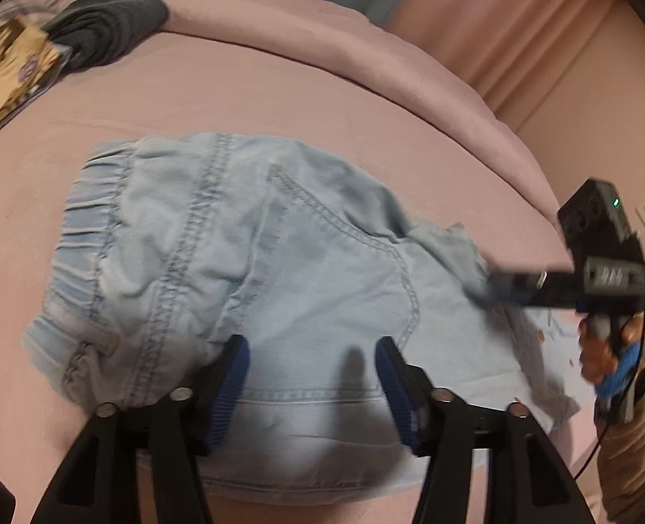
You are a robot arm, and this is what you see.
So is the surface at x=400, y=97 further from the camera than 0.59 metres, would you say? no
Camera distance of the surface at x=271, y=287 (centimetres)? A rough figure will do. 13 centimetres
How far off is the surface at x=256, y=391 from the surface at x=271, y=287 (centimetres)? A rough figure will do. 5 centimetres
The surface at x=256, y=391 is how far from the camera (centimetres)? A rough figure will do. 11 centimetres
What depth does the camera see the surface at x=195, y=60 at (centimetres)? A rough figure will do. 26 centimetres
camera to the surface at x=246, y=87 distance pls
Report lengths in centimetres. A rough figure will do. 27 centimetres
